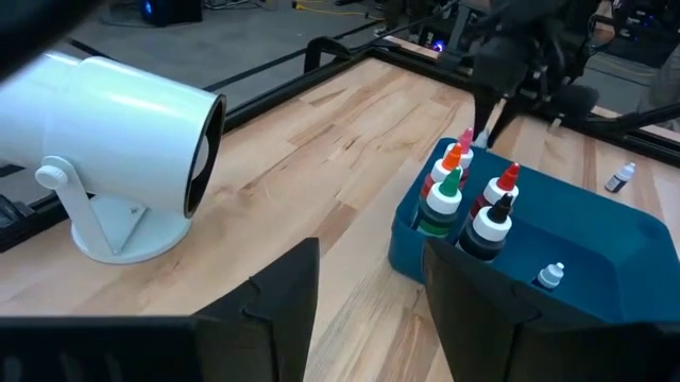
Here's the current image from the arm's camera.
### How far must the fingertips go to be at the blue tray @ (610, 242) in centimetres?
42.4 cm

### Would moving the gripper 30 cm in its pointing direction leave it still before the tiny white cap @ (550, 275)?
No

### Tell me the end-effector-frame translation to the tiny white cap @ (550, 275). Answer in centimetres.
18.5 cm to the right, 12.5 cm down, 17.9 cm forward

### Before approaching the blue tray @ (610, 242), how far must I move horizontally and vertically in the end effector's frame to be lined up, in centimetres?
30.4 cm to the right, 13.5 cm down

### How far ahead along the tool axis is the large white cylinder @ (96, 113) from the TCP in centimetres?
13.4 cm

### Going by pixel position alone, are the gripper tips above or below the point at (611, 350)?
Above

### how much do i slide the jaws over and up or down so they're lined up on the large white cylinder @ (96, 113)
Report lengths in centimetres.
17.4 cm to the left, 2.9 cm up

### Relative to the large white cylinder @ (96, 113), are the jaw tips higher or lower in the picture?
Lower

